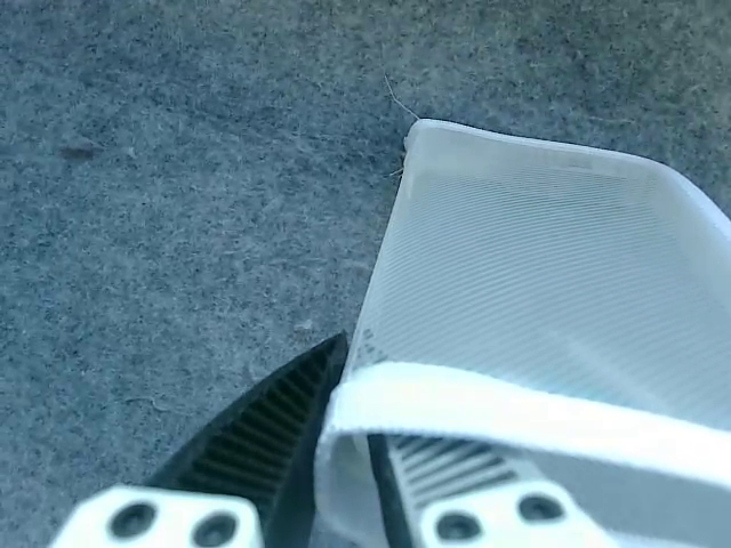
Can you tell how far pixel [161, 211] is from the camera in inches?
Answer: 11
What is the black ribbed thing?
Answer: It is a finger of the gripper.
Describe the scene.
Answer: A gripper with black ribbed fingers and white mounts is at the bottom of the view, with a white mesh item at its fingers. The mesh has a thick white border and extends to the right edge of the photo. Beneath it is a mottled blue-grey surface that looks like felt or carpet.
